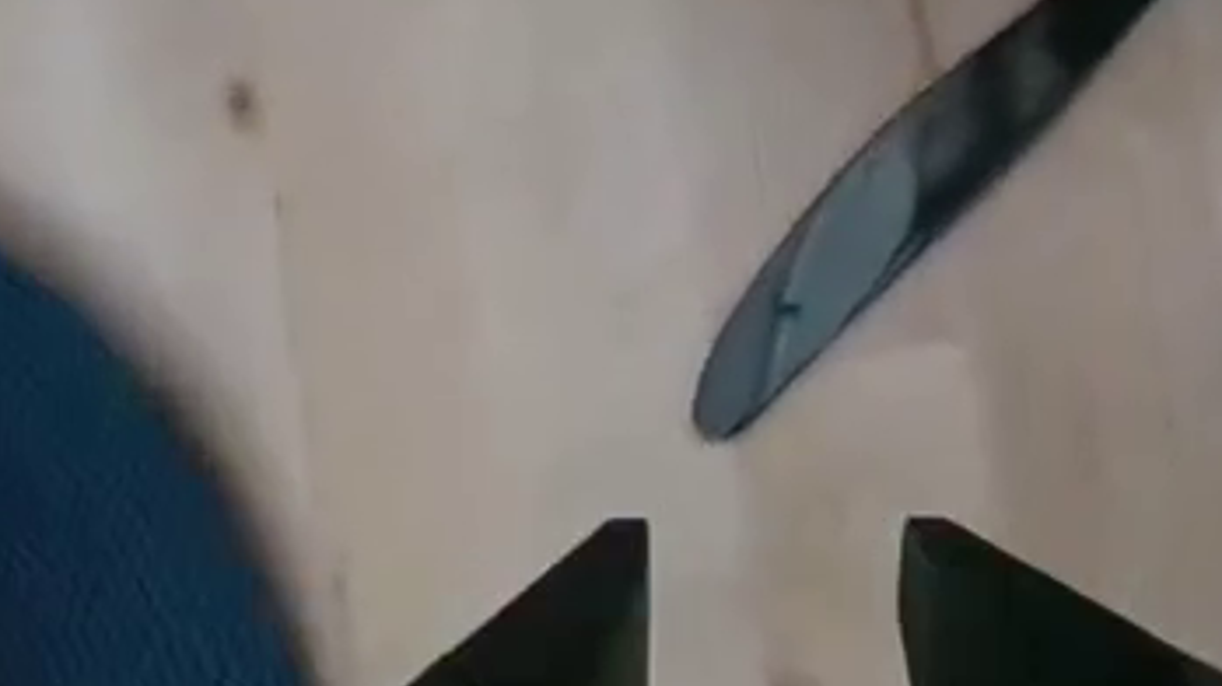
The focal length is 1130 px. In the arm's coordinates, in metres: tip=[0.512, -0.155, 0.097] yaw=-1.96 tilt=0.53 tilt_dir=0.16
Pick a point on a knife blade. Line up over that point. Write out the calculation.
Knife blade: pixel (940, 166)
Going straight down, the gripper lands at: (876, 509)
Error right in the picture: about 0.012 m
Error up in the picture: about 0.060 m
Picture right, in the arm's axes = (cos(yaw), sin(yaw)) = (cos(-1.96), sin(-1.96)) = (-0.379, -0.925)
Picture up, in the arm's axes = (-sin(yaw), cos(yaw)) = (0.925, -0.379)
Move = error right * picture right + error up * picture up = 0.012 * (-0.379, -0.925) + 0.060 * (0.925, -0.379) = (0.051, -0.034) m
New position = tip + move = (0.512, -0.155) + (0.051, -0.034) = (0.563, -0.189) m
Length of the move = sqrt(0.051^2 + (-0.034)^2) = 0.061 m
Lined up before the move (within 0.02 m)? 0.061 >= 0.02, so no
